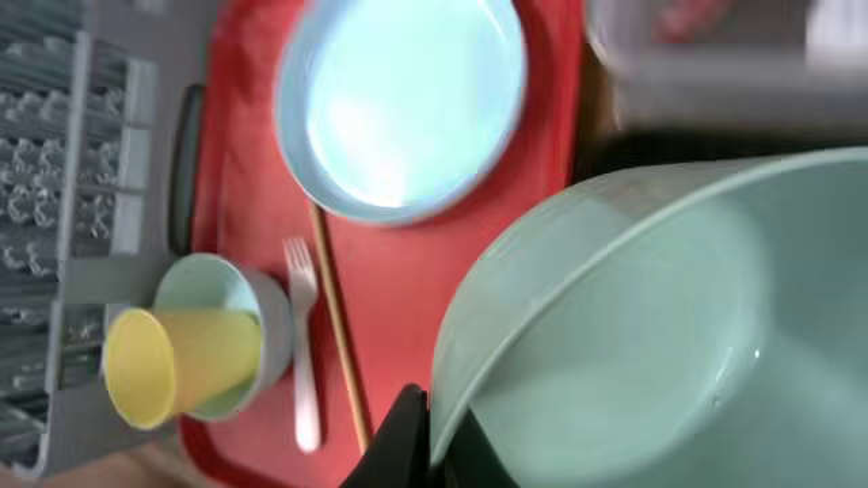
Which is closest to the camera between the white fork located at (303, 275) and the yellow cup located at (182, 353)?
The yellow cup.
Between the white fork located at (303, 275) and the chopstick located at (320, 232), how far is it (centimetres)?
3.6 cm.
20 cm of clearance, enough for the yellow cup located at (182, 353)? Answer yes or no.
Yes.
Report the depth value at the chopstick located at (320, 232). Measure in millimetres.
328 mm.
